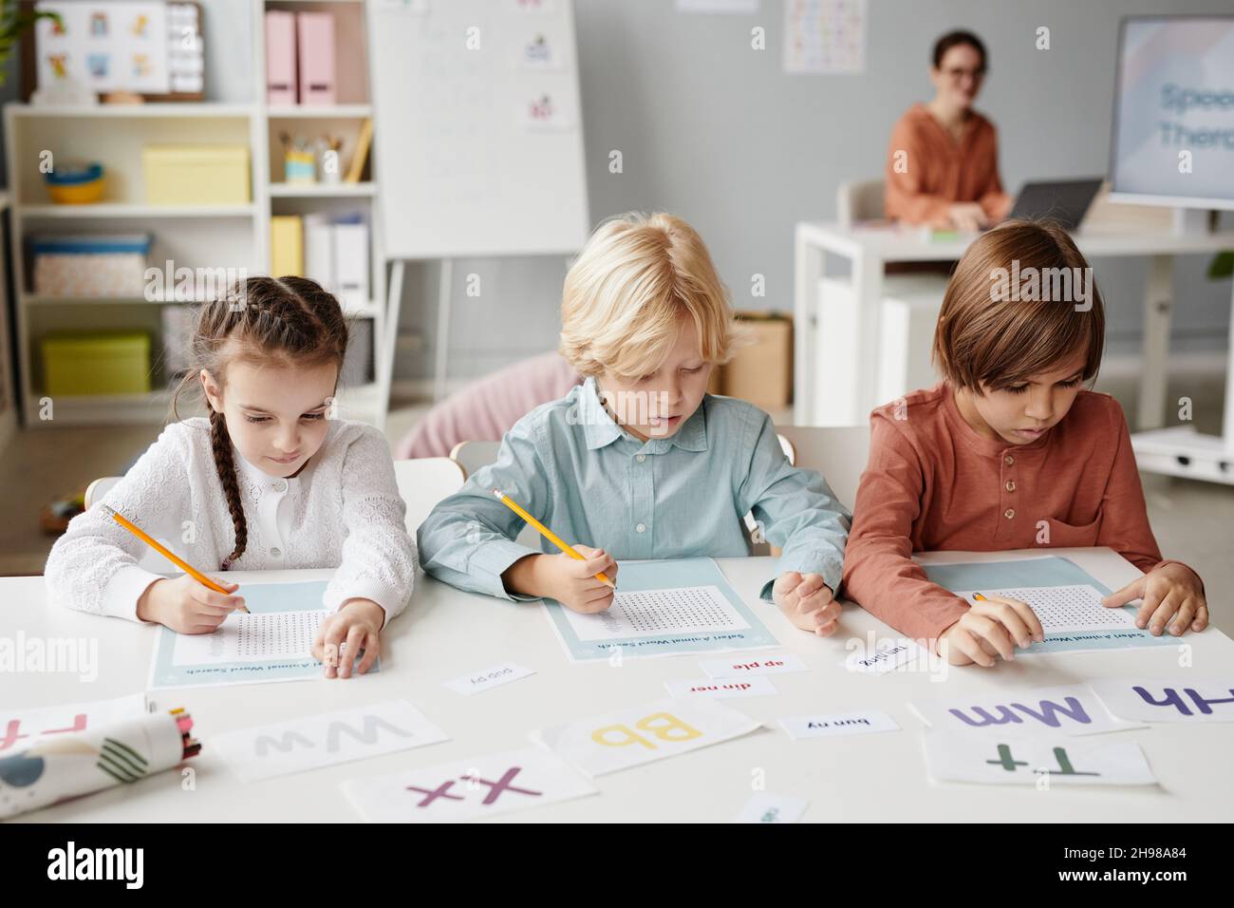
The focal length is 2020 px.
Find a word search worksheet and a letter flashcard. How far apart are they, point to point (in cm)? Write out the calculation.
Word search worksheet: at (1050, 602), depth: about 194.3 cm
Letter flashcard: at (467, 789), depth: about 155.5 cm
Offset in the image plane: about 54.4 cm
Depth offset = 194.3 - 155.5 = 38.8 cm
Distance = sqrt(offset in the image plane^2 + depth offset^2) = sqrt(54.4^2 + 38.8^2) = 66.8 cm
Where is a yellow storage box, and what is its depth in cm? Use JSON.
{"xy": [97, 364], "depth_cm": 463.4}
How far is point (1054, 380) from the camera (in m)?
2.04
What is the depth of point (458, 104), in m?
4.62
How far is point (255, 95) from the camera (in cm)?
471.2
